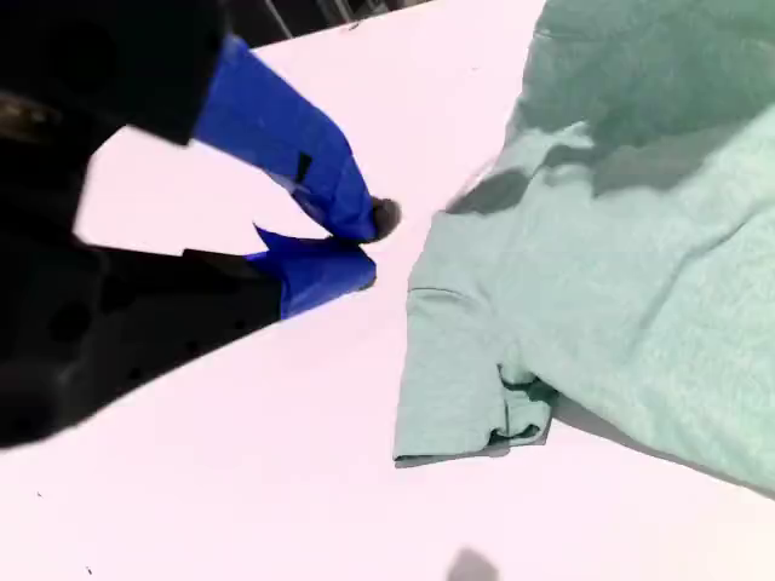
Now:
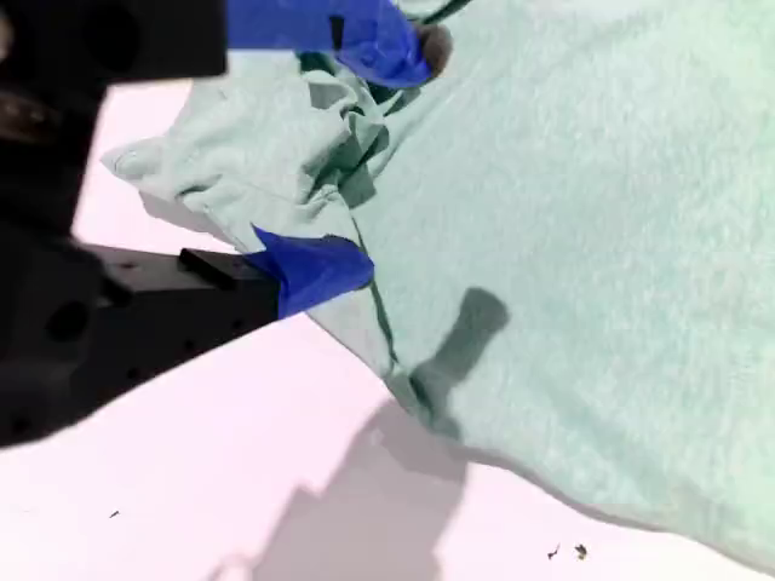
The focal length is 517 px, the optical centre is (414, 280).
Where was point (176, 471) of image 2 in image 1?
[378, 563]
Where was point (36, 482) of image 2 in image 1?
[220, 551]
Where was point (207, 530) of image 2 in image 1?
out of view
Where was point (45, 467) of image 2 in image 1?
[230, 536]
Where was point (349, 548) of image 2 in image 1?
out of view
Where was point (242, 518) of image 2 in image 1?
out of view
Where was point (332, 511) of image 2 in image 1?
out of view
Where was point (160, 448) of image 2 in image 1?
[360, 534]
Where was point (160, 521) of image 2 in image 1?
out of view
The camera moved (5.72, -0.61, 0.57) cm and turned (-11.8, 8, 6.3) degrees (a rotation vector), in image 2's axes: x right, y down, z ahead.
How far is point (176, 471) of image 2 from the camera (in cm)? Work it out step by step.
Match in image 1: (378, 563)
Lens distortion: too large to triangulate
Depth by eye ≈ 19.4 cm
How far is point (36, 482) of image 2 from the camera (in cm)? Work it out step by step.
Match in image 1: (220, 551)
Lens distortion: too large to triangulate
Depth by eye ≈ 22.4 cm
